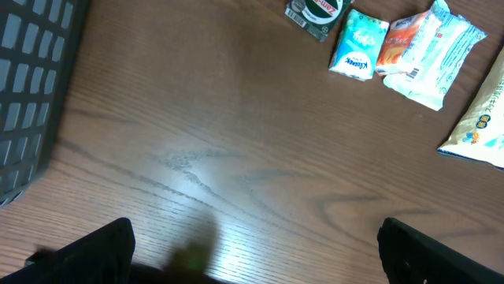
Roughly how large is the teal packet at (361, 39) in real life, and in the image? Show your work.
Physical span ~ 7.5 cm
Edge pixels: (349, 76), (369, 17)
Apparent span = sqrt((369 - 349)**2 + (76 - 17)**2) = 62 px
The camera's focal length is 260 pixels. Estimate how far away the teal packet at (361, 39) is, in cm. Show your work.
Depth = focal length * physical span / apparent span = 260 * 7.5 / 62 = 31.5 cm
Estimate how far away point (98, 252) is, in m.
0.078
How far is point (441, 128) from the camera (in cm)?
37.3
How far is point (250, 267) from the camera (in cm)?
36.8
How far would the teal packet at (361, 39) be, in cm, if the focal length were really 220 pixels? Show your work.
Depth = focal length * physical span / apparent span = 220 * 7.5 / 62 = 26.6 cm
